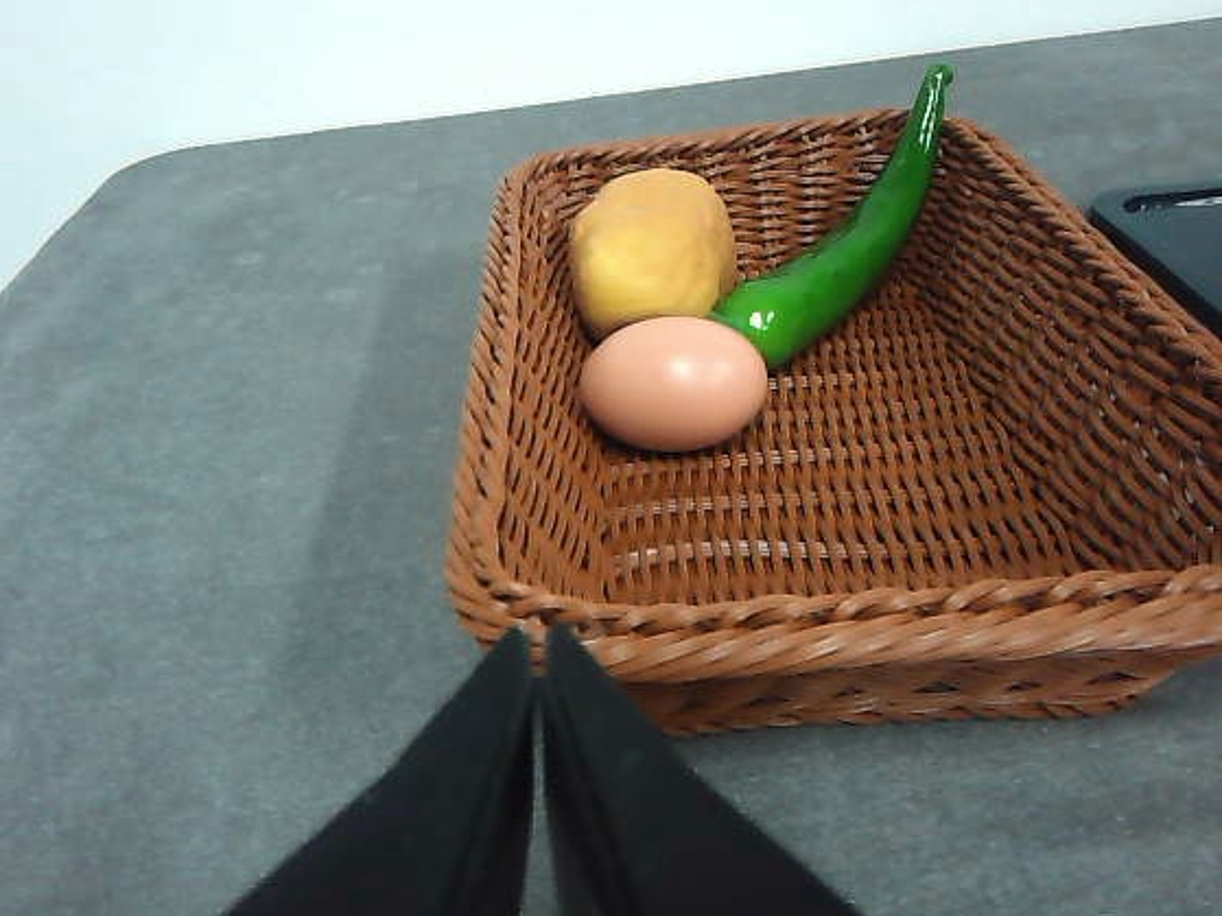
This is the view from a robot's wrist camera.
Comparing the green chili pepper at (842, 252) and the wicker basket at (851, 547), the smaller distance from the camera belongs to the wicker basket.
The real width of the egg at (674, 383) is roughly 5.9 centimetres.
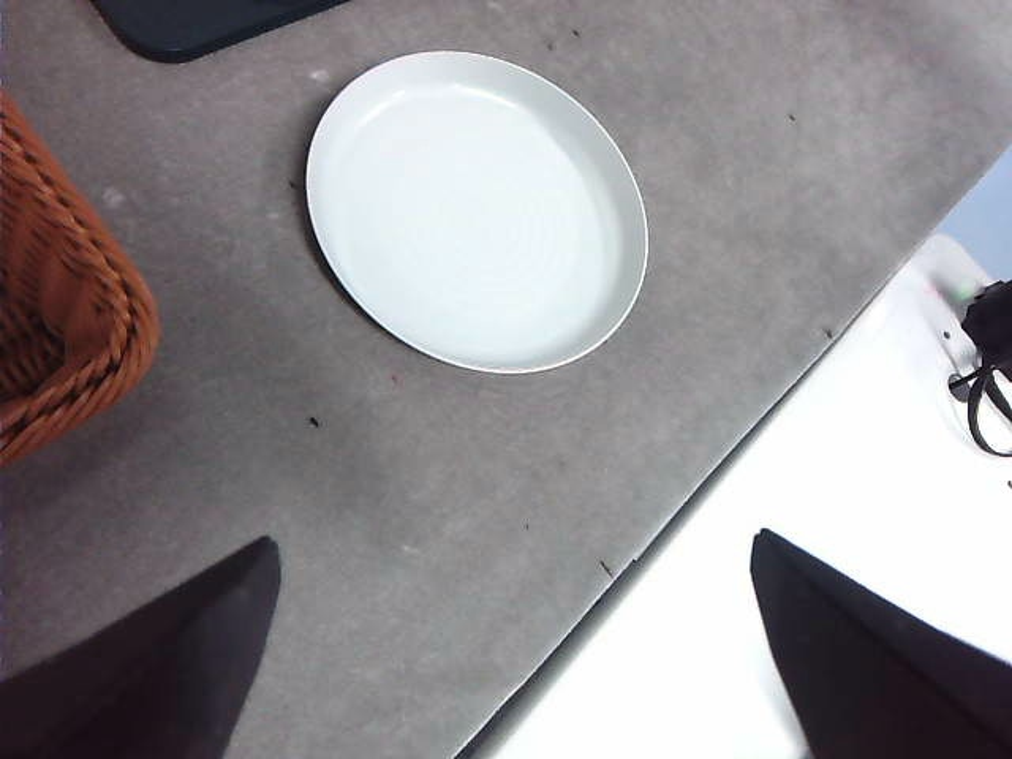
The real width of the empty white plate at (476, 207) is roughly 18.9 centimetres.
